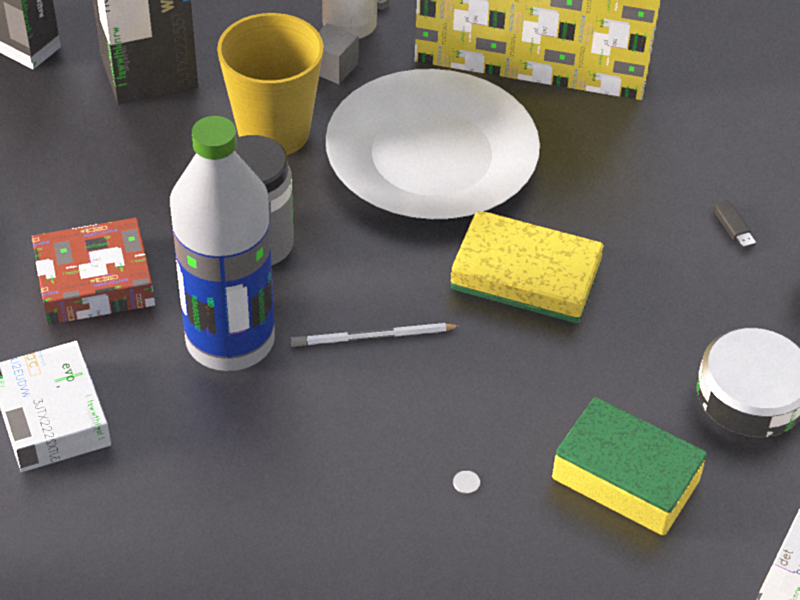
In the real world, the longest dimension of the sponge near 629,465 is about 0.10 metres.
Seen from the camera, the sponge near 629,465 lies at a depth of 1.23 metres.
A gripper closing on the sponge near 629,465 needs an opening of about 0.07 metres.
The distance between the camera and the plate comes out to 1.48 metres.
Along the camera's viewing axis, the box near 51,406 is 1.26 metres out.
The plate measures 0.18 metres across.
